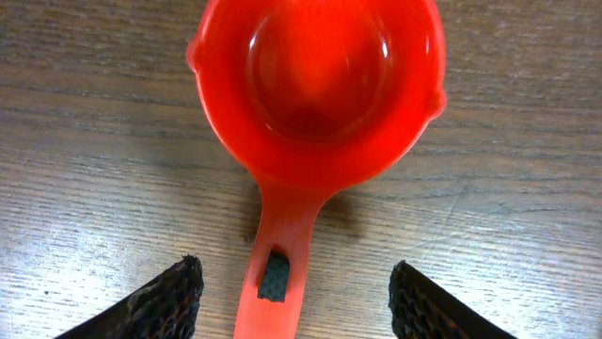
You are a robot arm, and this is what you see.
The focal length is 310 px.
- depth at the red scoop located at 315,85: 0.099 m.
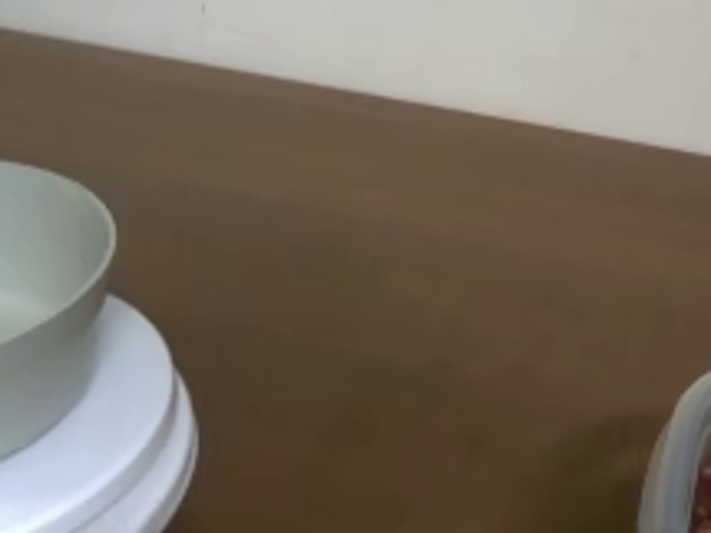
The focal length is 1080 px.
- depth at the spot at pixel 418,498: 0.360 m.
